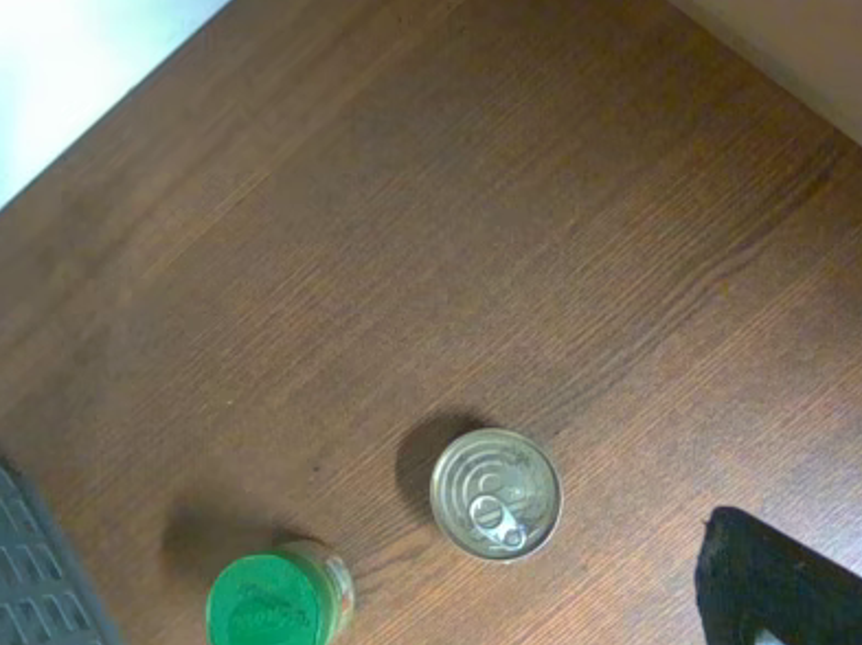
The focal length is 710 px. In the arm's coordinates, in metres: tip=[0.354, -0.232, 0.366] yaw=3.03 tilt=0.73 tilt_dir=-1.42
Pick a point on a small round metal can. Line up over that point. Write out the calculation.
Small round metal can: pixel (494, 494)
Going straight down, the gripper lands at: (472, 495)
Offset right in the picture ~ 0.013 m
Offset up in the picture ~ 0.001 m
Picture right, in the arm's axes = (cos(yaw), sin(yaw)) = (cos(3.03), sin(3.03)) = (-0.994, 0.111)
Picture up, in the arm's axes = (-sin(yaw), cos(yaw)) = (-0.111, -0.994)
Move = offset right * picture right + offset up * picture up = 0.013 * (-0.994, 0.111) + 0.001 * (-0.111, -0.994) = (-0.013, 0.000) m
New position = tip + move = (0.354, -0.232) + (-0.013, 0.000) = (0.341, -0.232) m
Length of the move = sqrt((-0.013)**2 + 0.000**2) = 0.013 m
Lined up to begin with (within 0.02 m)? 0.013 < 0.02, so yes
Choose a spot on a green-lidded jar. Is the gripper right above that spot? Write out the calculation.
Green-lidded jar: pixel (273, 613)
Going straight down, the gripper lands at: (472, 495)
Offset right in the picture ~ -0.105 m
Offset up in the picture ~ -0.060 m
Picture right, in the arm's axes = (cos(yaw), sin(yaw)) = (cos(3.03), sin(3.03)) = (-0.994, 0.111)
Picture up, in the arm's axes = (-sin(yaw), cos(yaw)) = (-0.111, -0.994)
Move = offset right * picture right + offset up * picture up = -0.105 * (-0.994, 0.111) + (-0.060) * (-0.111, -0.994) = (0.111, 0.048) m
New position = tip + move = (0.354, -0.232) + (0.111, 0.048) = (0.465, -0.184) m
Length of the move = sqrt(0.111**2 + 0.048**2) = 0.121 m
Lined up (within 0.02 m)? 0.121 >= 0.02, so no
